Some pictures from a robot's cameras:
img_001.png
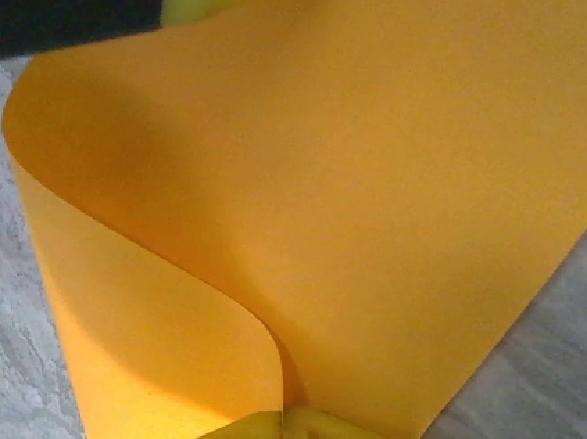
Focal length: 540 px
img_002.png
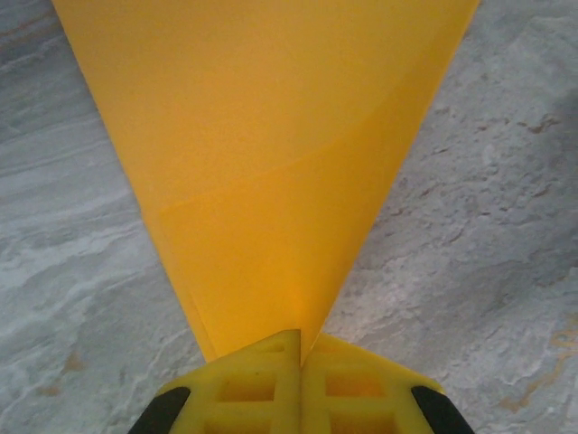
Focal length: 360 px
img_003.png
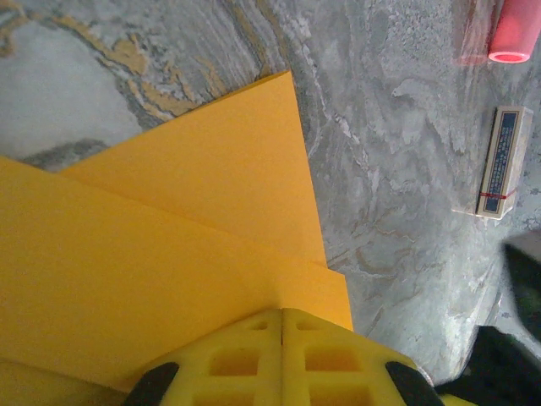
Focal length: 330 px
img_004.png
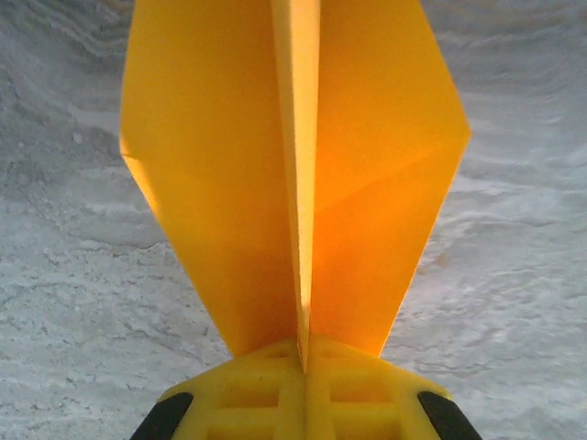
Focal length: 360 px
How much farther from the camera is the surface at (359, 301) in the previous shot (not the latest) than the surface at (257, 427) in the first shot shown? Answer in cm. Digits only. 5.6
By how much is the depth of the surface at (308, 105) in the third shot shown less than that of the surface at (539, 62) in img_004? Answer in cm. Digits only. 2.2
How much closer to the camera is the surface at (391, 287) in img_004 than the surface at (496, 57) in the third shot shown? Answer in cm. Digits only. 12.0
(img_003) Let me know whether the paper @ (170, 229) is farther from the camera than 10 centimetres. no
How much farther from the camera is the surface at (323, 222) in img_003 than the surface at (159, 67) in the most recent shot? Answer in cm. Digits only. 3.3
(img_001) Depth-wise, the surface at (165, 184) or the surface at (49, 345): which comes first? surface at (165, 184)
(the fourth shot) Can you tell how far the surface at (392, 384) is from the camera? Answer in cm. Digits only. 6.6
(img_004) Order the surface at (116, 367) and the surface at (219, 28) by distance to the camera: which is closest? surface at (219, 28)
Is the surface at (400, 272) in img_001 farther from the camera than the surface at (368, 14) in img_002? no
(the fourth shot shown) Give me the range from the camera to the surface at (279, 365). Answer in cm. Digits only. 7.4
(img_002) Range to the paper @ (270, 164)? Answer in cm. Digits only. 9.3
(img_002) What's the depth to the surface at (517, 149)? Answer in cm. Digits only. 11.3
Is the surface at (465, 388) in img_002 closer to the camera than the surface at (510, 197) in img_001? no
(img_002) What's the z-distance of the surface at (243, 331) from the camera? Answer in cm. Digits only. 9.0
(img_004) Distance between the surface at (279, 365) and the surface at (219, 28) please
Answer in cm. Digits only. 6.9
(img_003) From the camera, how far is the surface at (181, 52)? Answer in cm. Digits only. 5.9
